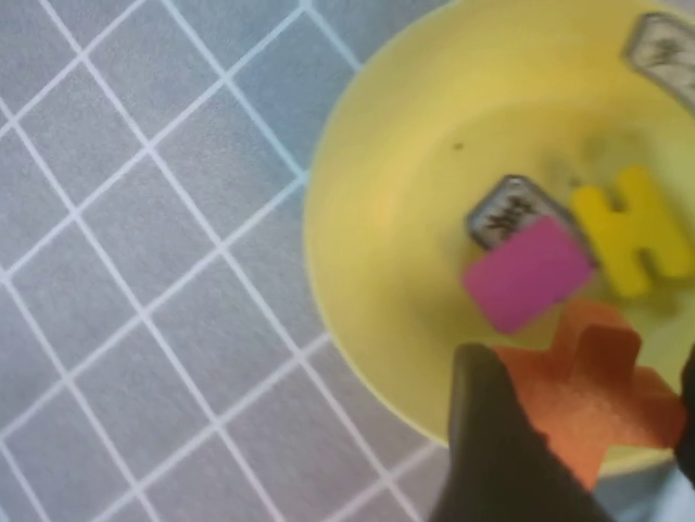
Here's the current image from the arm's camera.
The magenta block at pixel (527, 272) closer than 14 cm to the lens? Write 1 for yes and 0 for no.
0
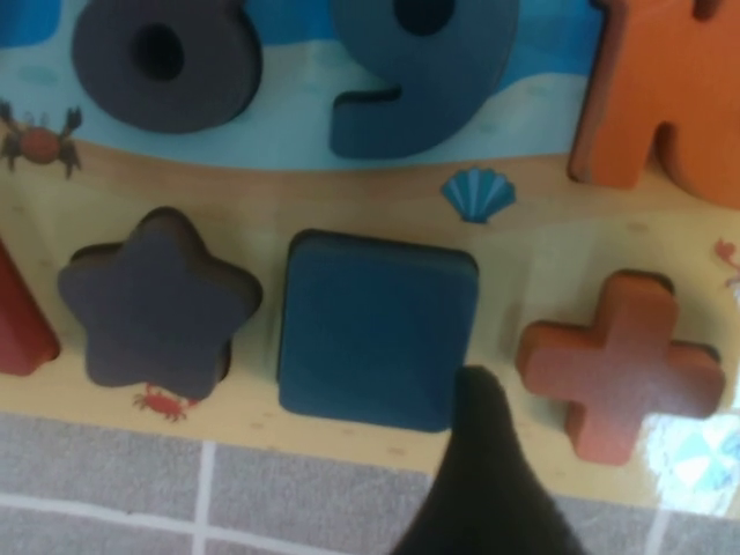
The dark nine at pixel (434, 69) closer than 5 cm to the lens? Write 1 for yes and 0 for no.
0
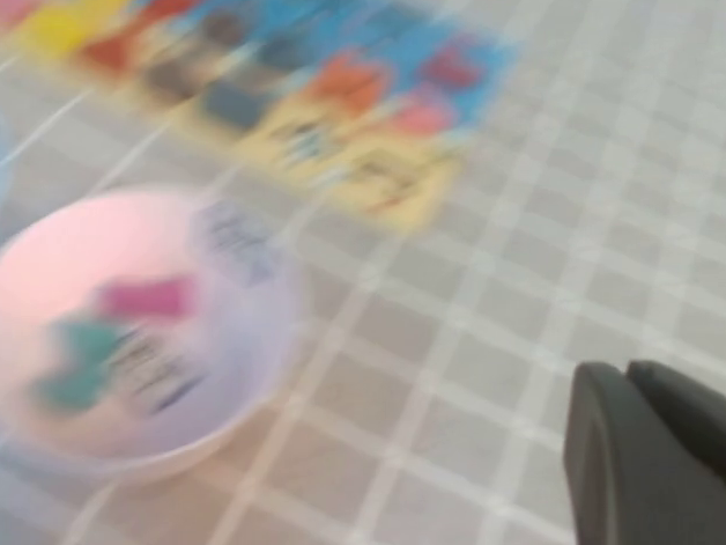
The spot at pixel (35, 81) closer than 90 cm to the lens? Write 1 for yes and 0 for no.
1
